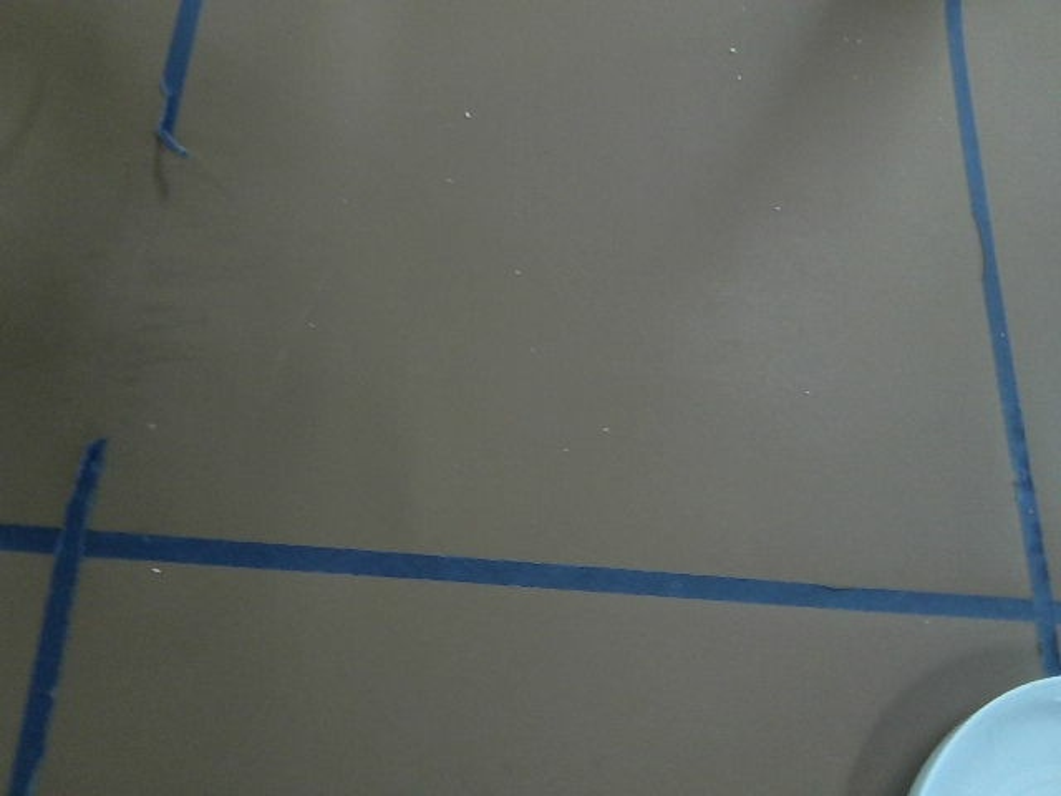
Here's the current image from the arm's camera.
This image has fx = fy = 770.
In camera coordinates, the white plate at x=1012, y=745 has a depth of 308 millimeters.
